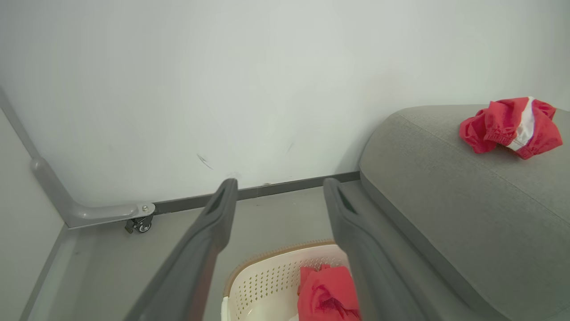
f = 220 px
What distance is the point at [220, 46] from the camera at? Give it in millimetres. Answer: approx. 452mm
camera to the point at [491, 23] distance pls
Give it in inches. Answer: approx. 25.7in
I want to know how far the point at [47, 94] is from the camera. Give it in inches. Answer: approx. 15.2in
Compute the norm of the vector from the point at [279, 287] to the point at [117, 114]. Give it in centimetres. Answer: approx. 51.1cm
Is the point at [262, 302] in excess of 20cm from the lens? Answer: yes
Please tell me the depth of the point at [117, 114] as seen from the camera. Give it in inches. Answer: approx. 17.9in
